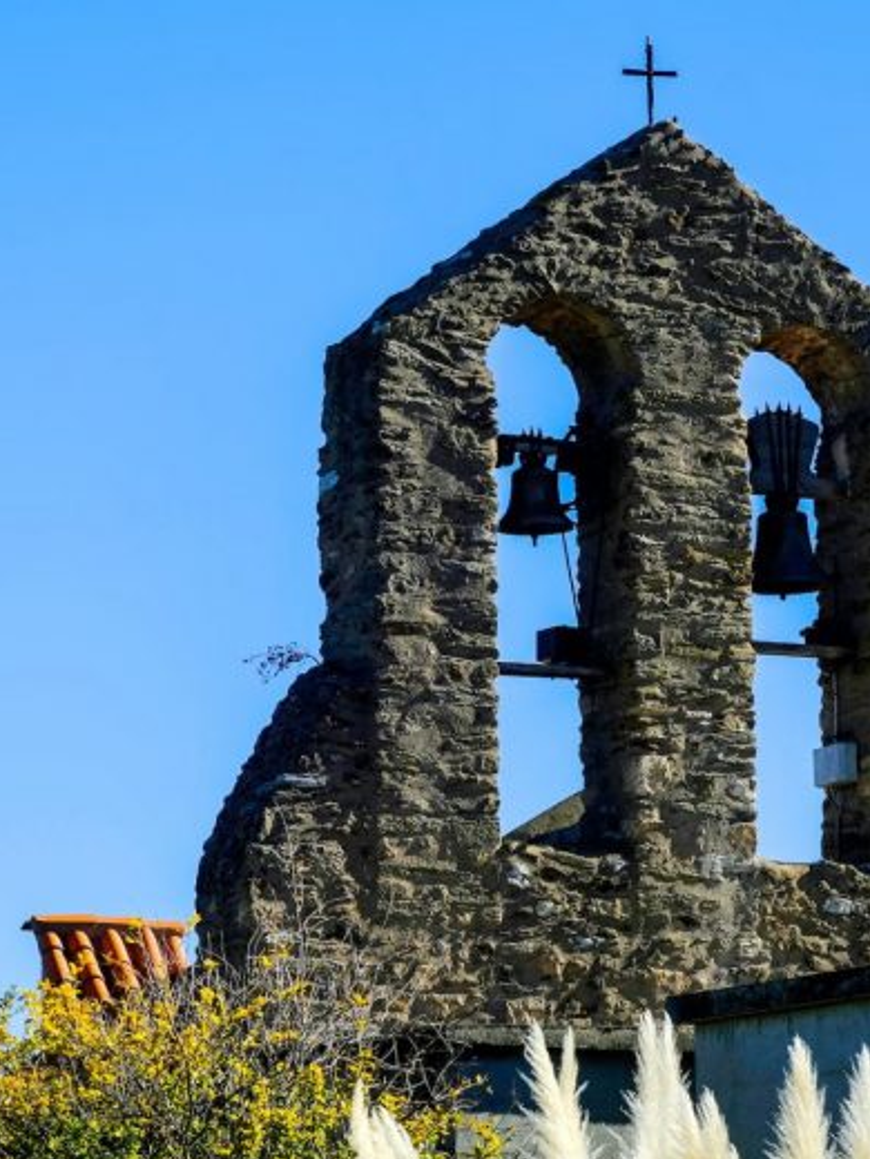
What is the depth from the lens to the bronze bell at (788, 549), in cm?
2314.1
